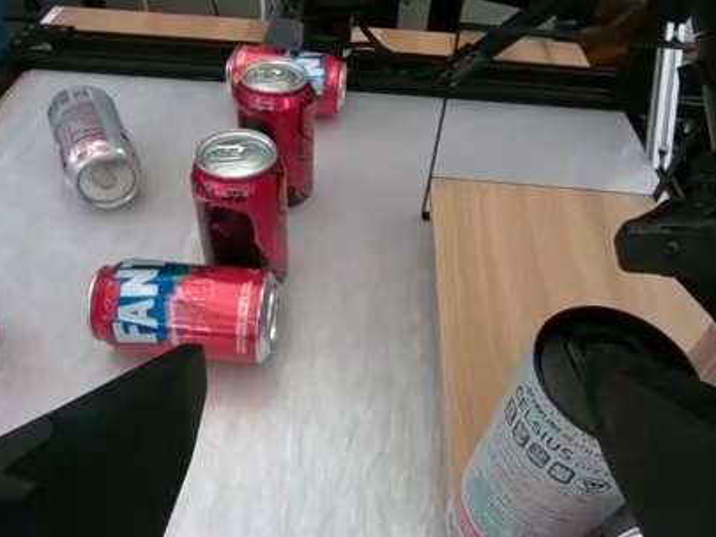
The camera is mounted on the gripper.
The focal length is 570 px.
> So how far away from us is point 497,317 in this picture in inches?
16.0
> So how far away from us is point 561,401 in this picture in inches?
7.2
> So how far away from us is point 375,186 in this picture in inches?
22.1
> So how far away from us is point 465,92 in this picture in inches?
26.7
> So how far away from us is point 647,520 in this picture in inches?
3.5
